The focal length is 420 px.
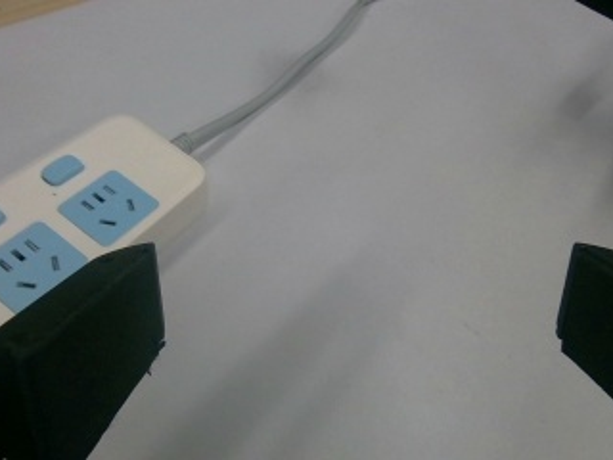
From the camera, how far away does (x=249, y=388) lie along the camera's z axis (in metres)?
0.201

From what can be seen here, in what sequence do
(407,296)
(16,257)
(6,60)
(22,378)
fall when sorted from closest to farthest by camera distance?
1. (22,378)
2. (16,257)
3. (407,296)
4. (6,60)

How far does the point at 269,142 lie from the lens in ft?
0.939

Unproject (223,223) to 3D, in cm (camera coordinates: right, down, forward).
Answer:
(-4.9, -0.4, 24.7)

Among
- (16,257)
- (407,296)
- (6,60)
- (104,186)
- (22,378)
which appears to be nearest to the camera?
(22,378)

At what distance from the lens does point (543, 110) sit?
1.178 ft

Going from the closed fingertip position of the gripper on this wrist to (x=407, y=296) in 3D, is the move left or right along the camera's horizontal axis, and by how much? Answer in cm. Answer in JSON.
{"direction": "right", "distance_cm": 4.5}

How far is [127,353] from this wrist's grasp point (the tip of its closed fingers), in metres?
0.061

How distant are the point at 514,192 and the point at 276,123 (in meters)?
0.181

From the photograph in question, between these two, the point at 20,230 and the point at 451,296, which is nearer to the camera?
the point at 20,230

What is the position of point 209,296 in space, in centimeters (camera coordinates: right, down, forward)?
(-5.1, 3.5, 22.2)

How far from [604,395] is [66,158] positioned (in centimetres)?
31.9

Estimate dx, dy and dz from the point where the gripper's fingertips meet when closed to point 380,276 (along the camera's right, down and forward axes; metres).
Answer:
(0.030, 0.020, 0.132)

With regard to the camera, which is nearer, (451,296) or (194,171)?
(194,171)

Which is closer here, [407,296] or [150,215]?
[150,215]

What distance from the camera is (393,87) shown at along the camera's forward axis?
13.41 inches

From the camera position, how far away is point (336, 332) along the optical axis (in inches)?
8.77

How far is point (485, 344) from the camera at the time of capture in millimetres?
233

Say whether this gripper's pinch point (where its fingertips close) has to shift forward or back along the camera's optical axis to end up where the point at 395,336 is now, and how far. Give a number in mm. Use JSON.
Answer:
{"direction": "forward", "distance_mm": 114}

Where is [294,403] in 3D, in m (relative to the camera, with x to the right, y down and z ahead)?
(-0.006, 0.084, 0.201)

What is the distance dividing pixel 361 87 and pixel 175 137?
0.152m

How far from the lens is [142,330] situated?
8.0 cm

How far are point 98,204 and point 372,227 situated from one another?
0.507 ft

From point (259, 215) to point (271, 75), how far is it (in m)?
0.129

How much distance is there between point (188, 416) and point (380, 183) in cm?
18.2

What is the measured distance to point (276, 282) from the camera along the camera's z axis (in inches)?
9.15

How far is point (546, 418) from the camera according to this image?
0.215 metres
